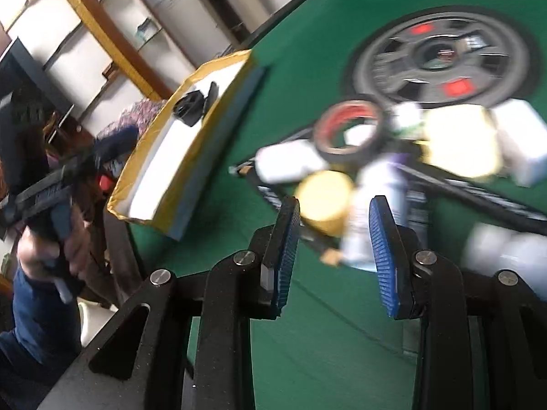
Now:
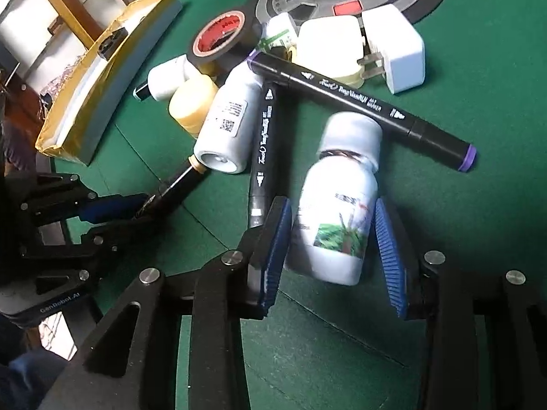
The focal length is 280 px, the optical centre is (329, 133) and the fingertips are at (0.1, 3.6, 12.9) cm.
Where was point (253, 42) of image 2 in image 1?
[383, 135]
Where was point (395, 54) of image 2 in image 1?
[534, 154]
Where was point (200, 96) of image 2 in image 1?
[342, 200]
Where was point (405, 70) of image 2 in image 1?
[539, 167]
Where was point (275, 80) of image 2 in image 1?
[418, 181]
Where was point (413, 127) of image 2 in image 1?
out of view
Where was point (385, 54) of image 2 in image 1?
[524, 154]
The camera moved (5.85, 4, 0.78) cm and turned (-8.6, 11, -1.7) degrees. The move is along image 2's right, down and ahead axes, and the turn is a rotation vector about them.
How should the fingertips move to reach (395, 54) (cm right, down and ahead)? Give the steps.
Same point in image 1: (534, 154)
Lens distortion: too large to triangulate
Estimated depth ~ 15.3 cm
Right of the camera ~ 3.8 cm
Down from the camera ~ -4.6 cm
Offset = (right, down, depth) - fingertips = (3.8, -4.6, 15.3) - (0.1, 3.6, 12.9) = (3.7, -8.2, 2.4) cm
Would the fingertips close on that exact spot? no
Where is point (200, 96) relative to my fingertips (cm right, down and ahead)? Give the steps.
Same point in image 1: (342, 200)
Lens distortion: too large to triangulate
Estimated depth ~ 17.4 cm
Right of the camera ~ -8.7 cm
Down from the camera ~ -2.5 cm
Offset = (right, down, depth) - fingertips = (-8.7, -2.5, 17.4) - (0.1, 3.6, 12.9) = (-8.8, -6.1, 4.5) cm
Would the fingertips close on that exact spot? no
